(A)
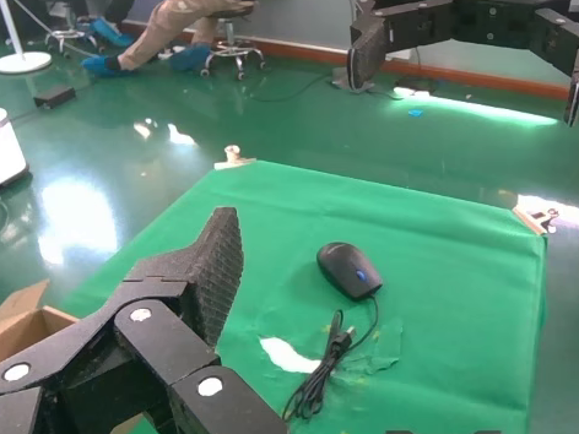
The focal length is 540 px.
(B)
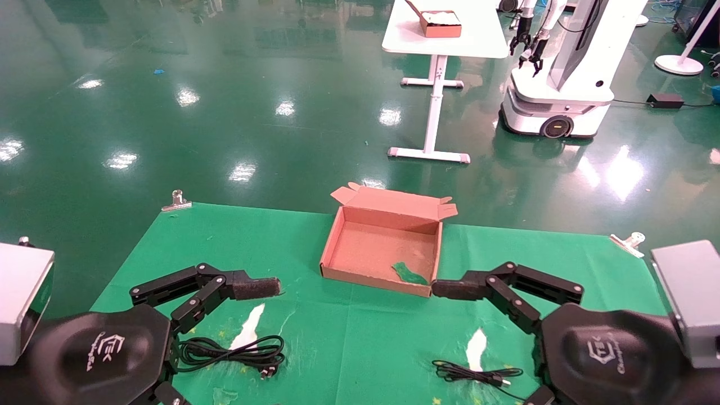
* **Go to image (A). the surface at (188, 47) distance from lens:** 3.60m
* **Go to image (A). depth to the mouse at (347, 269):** 0.71m
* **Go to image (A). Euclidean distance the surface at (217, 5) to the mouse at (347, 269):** 2.54m
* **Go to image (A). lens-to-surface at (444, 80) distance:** 3.22m
